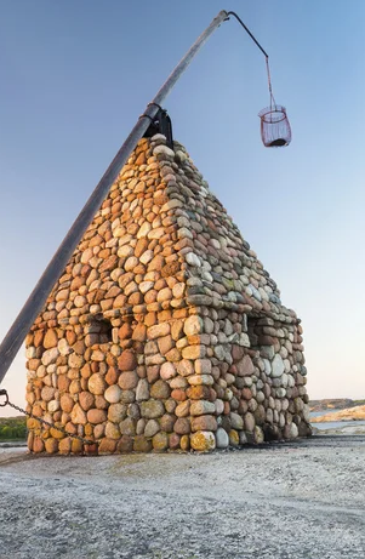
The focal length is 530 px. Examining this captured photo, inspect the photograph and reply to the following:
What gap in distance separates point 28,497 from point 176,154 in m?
6.35

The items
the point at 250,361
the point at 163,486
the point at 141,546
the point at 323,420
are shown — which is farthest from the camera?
the point at 323,420

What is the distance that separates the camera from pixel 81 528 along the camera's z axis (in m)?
2.81

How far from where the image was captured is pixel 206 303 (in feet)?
22.1

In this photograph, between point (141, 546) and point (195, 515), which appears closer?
point (141, 546)

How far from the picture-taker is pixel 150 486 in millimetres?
4542

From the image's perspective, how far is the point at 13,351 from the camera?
4.70m

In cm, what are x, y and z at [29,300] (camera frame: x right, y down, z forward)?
(-146, 20, 503)

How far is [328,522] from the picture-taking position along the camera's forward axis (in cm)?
294

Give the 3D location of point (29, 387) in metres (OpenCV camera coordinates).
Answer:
(-2.38, 1.68, 8.20)

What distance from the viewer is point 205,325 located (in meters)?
6.71

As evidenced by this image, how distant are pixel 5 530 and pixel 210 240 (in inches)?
221

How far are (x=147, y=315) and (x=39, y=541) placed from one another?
4493 mm

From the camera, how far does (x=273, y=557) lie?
2.29 m

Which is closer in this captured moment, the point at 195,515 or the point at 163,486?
the point at 195,515

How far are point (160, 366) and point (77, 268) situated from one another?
8.08 feet

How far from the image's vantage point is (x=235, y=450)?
650cm

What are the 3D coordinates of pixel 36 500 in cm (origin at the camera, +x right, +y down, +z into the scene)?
(-94, 142, 338)

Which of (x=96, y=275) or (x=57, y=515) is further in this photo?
(x=96, y=275)

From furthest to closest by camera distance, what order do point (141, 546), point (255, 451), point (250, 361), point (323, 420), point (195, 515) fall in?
point (323, 420)
point (250, 361)
point (255, 451)
point (195, 515)
point (141, 546)

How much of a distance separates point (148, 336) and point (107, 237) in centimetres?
206

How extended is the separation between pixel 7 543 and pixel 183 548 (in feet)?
3.17

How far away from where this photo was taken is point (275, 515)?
3068 millimetres
